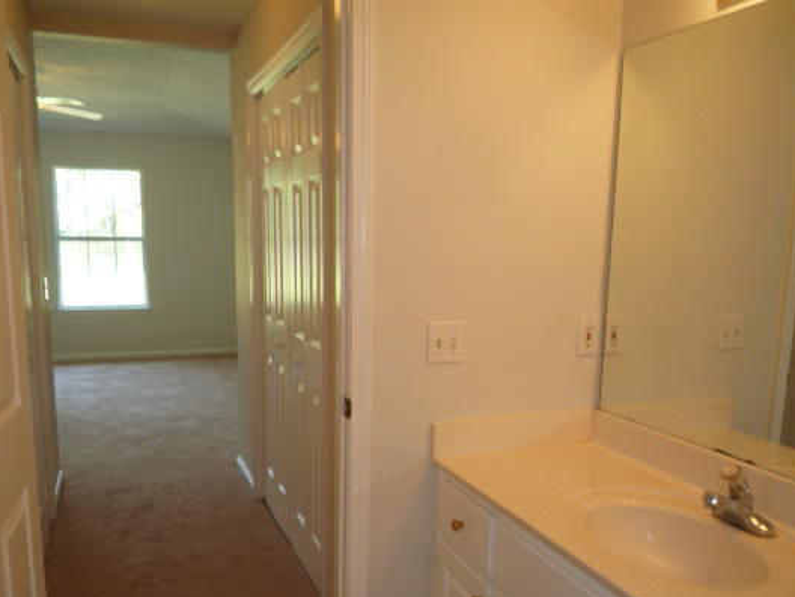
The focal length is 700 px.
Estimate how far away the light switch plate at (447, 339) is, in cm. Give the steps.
Edges: (445, 321), (445, 363)
Actual span ≈ 12.0 cm
Span in the image = 363 - 321 = 42 px
Distance from the camera = focal length * actual span / span in the image = 700 * 12.0 / 42 = 200.0 cm
